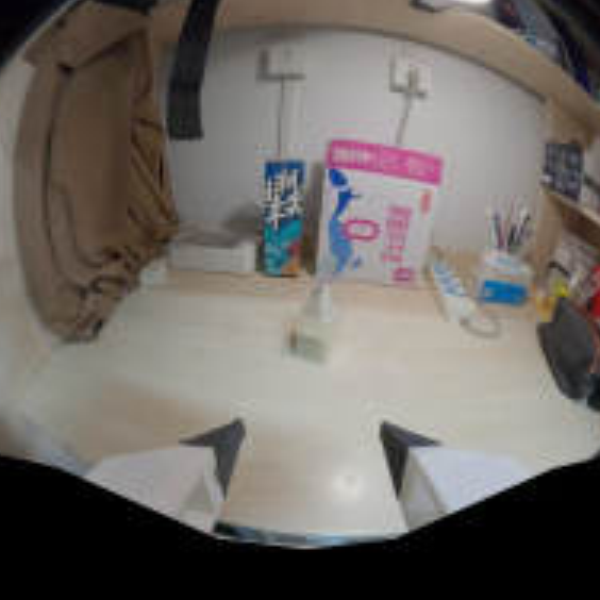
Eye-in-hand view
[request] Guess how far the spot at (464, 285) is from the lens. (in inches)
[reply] 22.9 inches
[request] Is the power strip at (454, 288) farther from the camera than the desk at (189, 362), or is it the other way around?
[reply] the power strip
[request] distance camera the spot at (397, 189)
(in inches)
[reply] 18.0 inches
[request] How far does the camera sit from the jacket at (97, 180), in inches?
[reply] 12.8 inches
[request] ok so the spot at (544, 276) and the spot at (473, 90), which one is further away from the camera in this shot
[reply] the spot at (544, 276)
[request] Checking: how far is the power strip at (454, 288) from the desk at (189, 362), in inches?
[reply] 19.9 inches
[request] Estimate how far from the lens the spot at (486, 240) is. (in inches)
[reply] 25.7 inches
